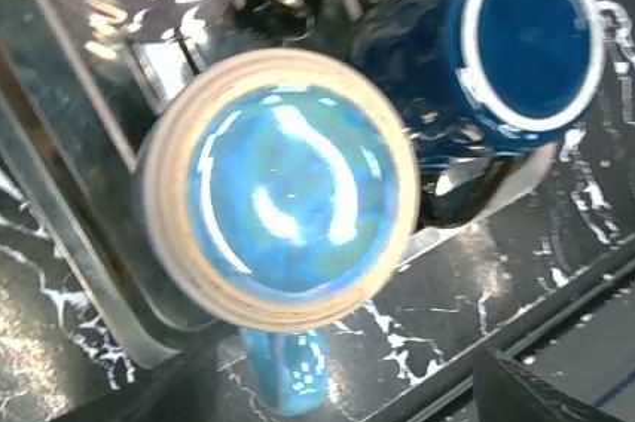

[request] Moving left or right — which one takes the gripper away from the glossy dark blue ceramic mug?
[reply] left
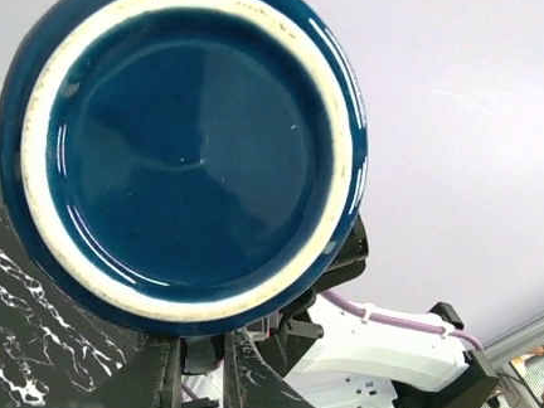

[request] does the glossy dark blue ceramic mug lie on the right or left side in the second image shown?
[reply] left
